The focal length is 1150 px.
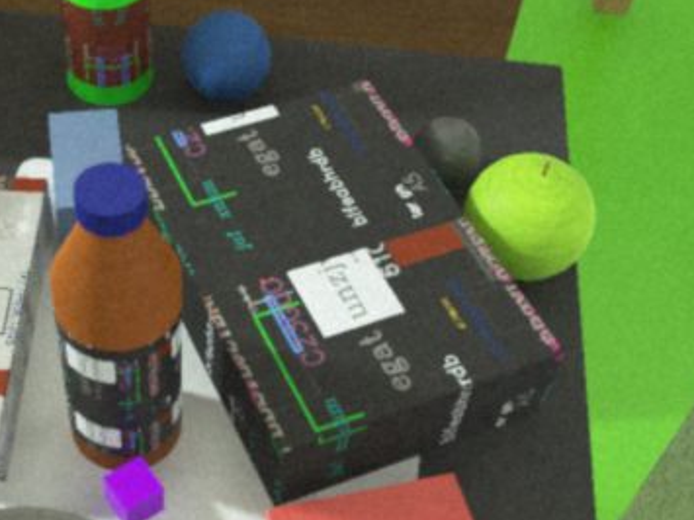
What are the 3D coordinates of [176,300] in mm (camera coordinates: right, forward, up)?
(-75, 503, -18)

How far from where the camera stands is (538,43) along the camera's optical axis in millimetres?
2267

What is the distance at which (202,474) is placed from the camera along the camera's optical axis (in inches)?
22.93

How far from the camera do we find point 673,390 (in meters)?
1.768

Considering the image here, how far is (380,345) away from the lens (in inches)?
22.83

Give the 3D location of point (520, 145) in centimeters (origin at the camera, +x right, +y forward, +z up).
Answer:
(11.1, 77.1, 7.3)

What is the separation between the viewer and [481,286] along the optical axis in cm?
61.3

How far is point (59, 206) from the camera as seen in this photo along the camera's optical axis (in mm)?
637

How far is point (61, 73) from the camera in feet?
2.528

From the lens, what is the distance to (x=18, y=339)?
0.582 metres

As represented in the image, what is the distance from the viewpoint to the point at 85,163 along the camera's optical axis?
661mm
